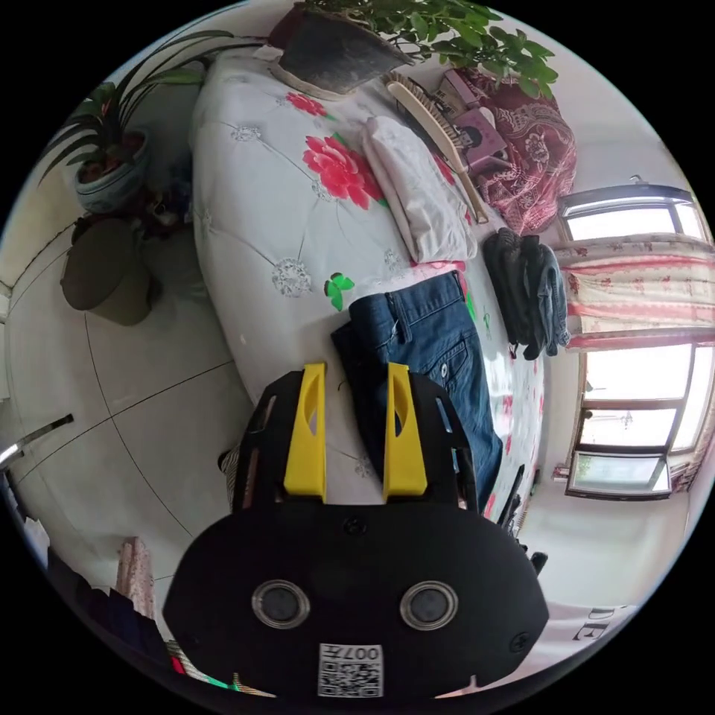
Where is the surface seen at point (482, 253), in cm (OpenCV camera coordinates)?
(38.9, -35.4, 55.9)

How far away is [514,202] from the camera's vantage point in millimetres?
757

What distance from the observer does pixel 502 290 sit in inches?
23.12

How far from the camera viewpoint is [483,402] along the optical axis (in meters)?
0.382

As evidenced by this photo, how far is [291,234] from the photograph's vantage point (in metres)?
0.188

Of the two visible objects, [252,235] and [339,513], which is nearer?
[339,513]

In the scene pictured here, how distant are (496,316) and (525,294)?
0.143 metres

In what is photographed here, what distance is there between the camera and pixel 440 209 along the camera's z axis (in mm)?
300

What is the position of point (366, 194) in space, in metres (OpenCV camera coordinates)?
(0.006, -0.259, 0.262)

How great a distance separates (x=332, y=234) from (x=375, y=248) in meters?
0.072

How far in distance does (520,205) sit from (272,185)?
129.4cm

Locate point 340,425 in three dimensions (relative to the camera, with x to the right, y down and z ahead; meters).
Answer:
(-0.023, 0.065, 0.214)

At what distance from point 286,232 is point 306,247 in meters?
0.027

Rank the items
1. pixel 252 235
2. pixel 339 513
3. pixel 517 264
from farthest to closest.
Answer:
pixel 517 264, pixel 252 235, pixel 339 513

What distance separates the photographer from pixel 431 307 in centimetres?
27.2

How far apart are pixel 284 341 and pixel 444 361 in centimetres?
21.8

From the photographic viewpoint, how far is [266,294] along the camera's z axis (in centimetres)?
17.7

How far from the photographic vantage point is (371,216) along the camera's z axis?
0.870ft

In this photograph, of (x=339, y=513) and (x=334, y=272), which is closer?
(x=339, y=513)

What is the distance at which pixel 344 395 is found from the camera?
0.218 meters

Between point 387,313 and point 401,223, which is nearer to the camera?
point 387,313

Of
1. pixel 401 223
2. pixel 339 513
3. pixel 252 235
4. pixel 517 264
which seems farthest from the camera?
pixel 517 264

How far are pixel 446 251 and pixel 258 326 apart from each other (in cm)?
35.4
